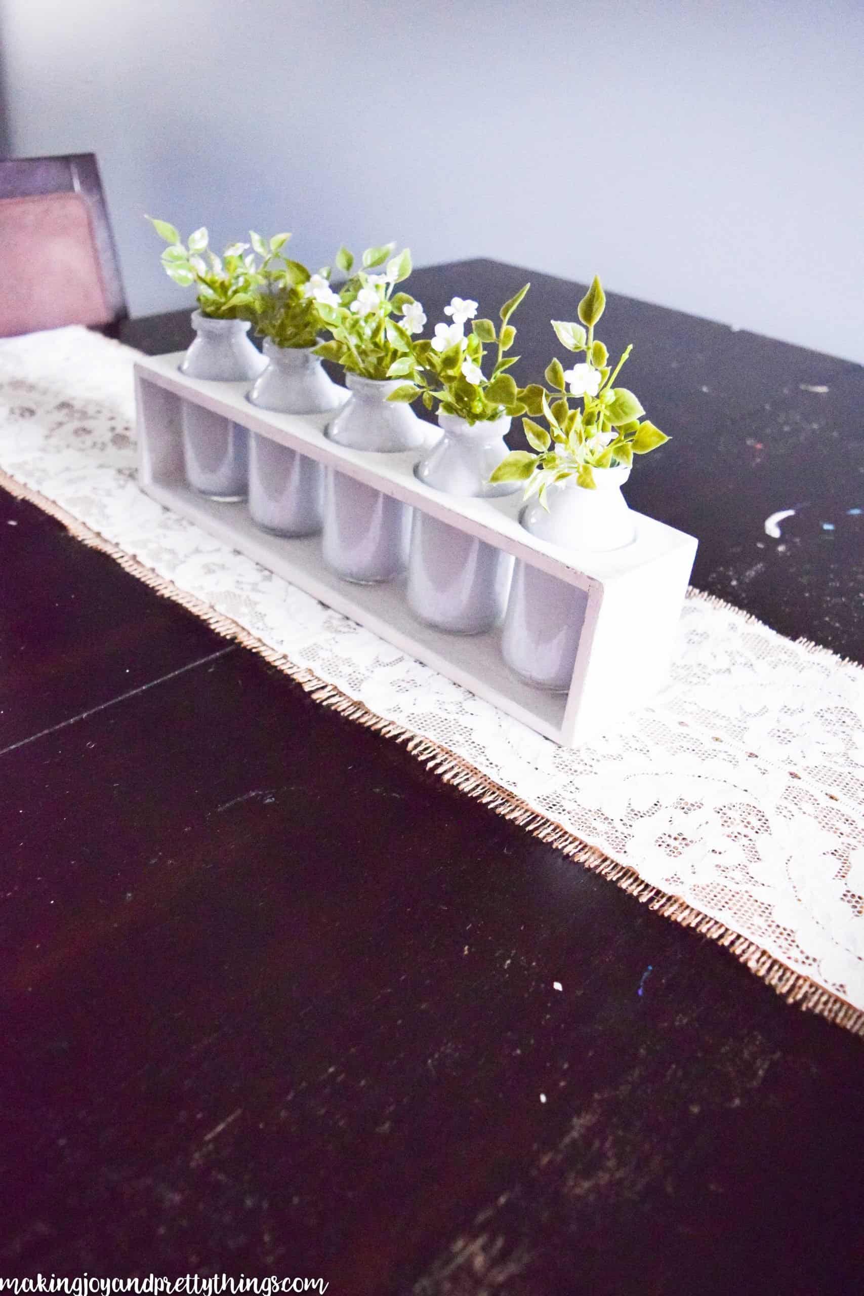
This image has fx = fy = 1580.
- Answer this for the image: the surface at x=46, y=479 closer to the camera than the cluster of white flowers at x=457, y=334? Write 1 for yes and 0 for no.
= 0
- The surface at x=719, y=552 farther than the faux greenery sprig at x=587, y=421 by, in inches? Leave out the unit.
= 10.2
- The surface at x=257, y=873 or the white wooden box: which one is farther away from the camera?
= white wooden box
